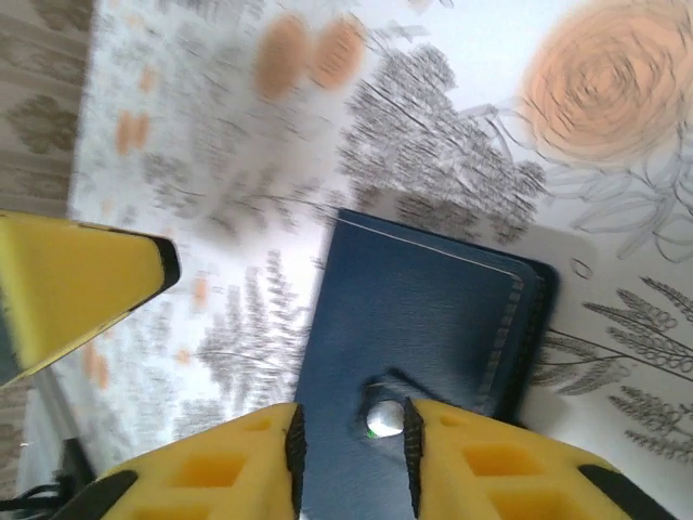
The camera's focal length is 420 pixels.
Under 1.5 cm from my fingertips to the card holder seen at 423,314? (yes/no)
No.
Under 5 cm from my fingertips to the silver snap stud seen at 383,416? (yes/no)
Yes.
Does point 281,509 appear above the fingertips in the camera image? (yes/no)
No.
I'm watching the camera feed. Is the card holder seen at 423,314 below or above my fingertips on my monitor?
Above.
